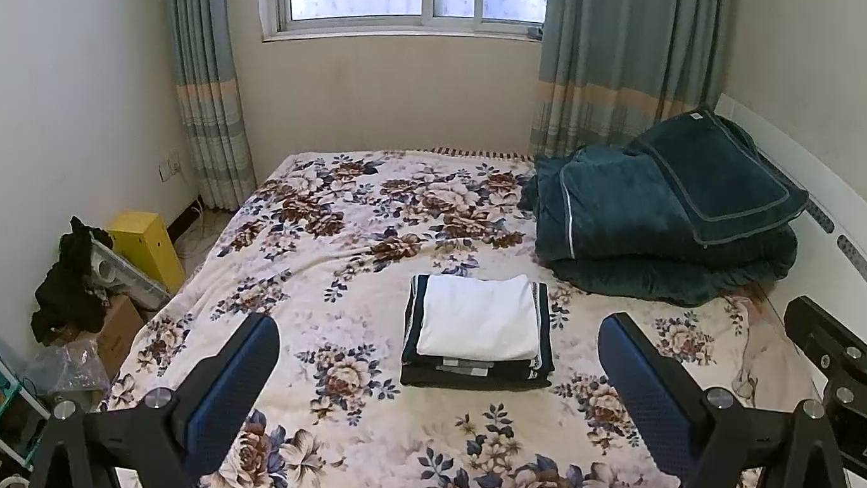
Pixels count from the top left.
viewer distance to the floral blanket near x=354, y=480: 57.4 cm
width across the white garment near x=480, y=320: 23.2 cm
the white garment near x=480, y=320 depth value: 73.9 cm
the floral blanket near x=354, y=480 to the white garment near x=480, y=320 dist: 40.9 cm
